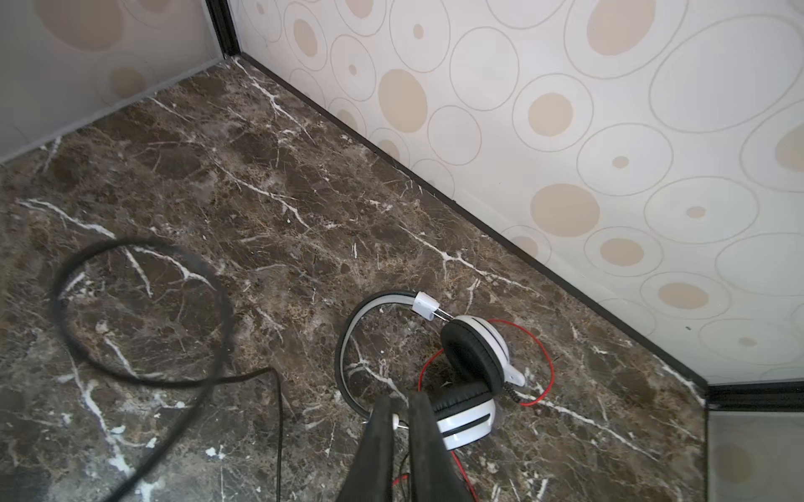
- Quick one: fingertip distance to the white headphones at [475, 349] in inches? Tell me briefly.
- Approximately 10.7 in.
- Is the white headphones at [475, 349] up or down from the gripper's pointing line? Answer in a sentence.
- Go down.
